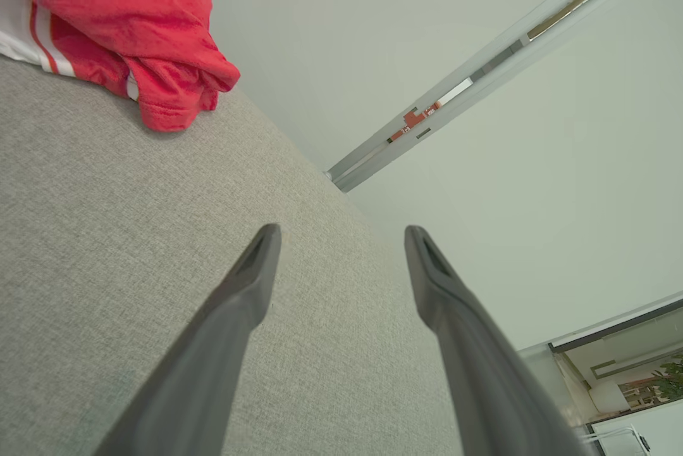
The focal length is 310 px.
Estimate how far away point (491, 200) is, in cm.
79.4
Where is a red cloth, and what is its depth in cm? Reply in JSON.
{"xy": [120, 37], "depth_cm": 20.0}
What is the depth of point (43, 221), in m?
0.153
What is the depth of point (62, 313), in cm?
14.1
